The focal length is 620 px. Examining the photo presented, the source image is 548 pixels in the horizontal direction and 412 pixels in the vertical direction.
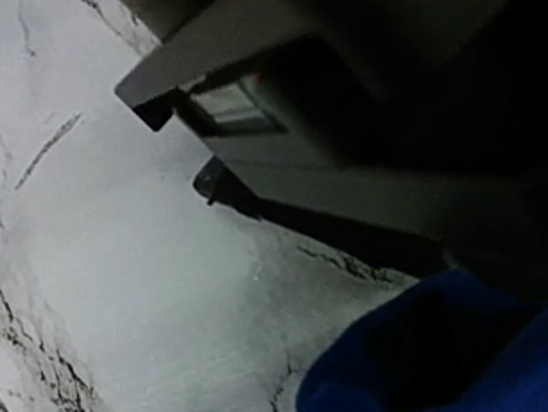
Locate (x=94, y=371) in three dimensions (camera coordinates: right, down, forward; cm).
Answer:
(-4.9, 4.3, 15.6)

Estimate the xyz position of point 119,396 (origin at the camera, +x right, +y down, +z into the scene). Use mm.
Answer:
(-42, 49, 154)

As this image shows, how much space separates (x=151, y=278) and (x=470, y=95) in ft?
0.41

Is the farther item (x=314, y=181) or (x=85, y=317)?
(x=85, y=317)

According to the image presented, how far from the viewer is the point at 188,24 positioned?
6.3 cm

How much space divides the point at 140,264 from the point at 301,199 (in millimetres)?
96

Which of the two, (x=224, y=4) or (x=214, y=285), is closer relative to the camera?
(x=224, y=4)

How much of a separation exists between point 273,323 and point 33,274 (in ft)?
0.23

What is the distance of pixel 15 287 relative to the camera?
0.17 meters

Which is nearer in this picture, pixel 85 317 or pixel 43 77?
pixel 85 317

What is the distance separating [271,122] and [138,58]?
0.438 feet

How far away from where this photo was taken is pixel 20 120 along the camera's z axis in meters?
0.18

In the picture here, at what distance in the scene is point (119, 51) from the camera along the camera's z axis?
0.18 m

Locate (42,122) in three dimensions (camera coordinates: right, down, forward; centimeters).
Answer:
(-7.1, -2.6, 17.9)

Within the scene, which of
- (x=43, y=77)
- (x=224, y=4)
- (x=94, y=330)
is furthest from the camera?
(x=43, y=77)

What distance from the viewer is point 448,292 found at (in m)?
0.14

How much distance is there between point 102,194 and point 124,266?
0.02m

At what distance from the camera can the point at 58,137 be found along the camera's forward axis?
0.582 ft

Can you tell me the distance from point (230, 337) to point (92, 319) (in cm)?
3.8

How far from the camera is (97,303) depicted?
16.2 centimetres

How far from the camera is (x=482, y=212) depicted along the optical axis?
0.145 feet

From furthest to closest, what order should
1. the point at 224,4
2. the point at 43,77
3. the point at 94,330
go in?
the point at 43,77
the point at 94,330
the point at 224,4

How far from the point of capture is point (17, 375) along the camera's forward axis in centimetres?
15.7
